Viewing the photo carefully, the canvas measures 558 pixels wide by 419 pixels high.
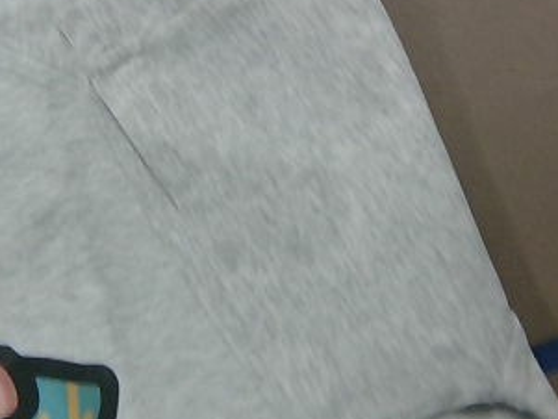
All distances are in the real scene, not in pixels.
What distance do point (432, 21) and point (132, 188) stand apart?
13.2 cm

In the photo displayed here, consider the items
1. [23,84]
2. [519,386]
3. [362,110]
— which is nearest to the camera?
[519,386]

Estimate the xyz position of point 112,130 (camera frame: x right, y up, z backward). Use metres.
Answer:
(-0.067, 0.032, -0.343)

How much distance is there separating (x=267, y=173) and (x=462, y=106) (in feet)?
0.25

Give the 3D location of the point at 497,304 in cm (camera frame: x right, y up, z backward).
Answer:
(7.2, -3.1, -29.1)

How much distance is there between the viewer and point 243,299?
317 millimetres

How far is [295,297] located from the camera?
12.27 inches

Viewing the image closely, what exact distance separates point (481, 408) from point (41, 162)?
0.19 meters

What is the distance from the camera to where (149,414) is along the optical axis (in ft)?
1.06

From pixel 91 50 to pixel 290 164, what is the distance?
99 mm

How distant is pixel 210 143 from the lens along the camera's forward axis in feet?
1.07

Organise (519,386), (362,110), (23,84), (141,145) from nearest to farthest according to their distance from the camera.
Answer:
(519,386) < (362,110) < (141,145) < (23,84)

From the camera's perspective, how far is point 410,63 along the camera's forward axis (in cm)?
31.4

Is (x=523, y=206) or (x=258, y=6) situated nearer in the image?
(x=523, y=206)

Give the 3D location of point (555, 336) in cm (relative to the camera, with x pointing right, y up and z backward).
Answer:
(8.9, -4.1, -28.6)

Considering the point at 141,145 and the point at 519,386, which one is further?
the point at 141,145

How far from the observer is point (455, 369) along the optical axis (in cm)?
29.2

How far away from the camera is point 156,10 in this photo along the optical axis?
342 mm

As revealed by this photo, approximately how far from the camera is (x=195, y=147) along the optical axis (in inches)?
12.93

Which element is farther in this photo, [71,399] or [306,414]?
[71,399]

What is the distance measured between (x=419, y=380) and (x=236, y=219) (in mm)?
86

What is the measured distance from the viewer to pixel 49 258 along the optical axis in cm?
34.5

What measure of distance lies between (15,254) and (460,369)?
0.18m
